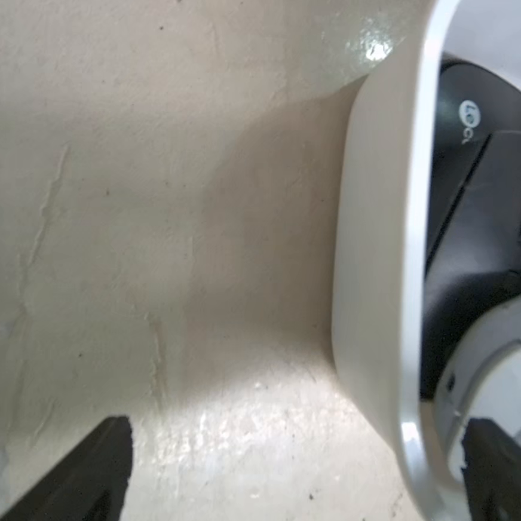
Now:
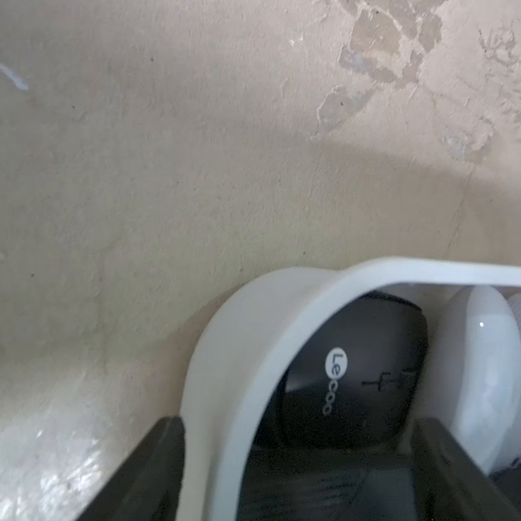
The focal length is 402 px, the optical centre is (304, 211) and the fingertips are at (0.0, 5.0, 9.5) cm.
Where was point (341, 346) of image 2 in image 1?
[471, 100]
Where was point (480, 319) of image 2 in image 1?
out of view
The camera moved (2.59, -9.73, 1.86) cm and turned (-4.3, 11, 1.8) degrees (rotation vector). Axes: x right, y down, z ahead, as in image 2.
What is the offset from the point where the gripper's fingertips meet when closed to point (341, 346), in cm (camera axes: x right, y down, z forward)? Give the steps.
Same point in image 1: (471, 100)
Lens distortion: small
With the camera's turn undone = (471, 100) rotated by (4.3, -11, -1.8) degrees = (385, 70)
Parallax in y = 70 - 346 = -276 px
Pixels from centre = 70 - 211 = -141 px
Depth = (focal length · move down - pixels from centre · move ahead) / parallax = (402 · (-9.73) - (-141) · 1.86) / (-276) = (-3911.46 - (-262.26)) / (-276) = -3649.2 / (-276) = 13.2 cm
Right of the camera ≈ 1.2 cm
Down from the camera ≈ 4.2 cm
Offset = (right, down, depth) - fingertips = (1.2, 4.2, 13.2) - (0.0, 5.0, 9.5) = (1.2, -0.8, 3.7) cm
Between the fingers? no
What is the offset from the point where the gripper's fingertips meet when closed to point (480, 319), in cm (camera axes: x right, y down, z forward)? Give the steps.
Same point in image 1: out of view, so can't triangulate
Depth ≈ 16.3 cm
Right of the camera ≈ 7.2 cm
Down from the camera ≈ 4.1 cm
Offset = (right, down, depth) - fingertips = (7.2, 4.1, 16.3) - (0.0, 5.0, 9.5) = (7.2, -0.9, 6.8) cm
Between the fingers? no
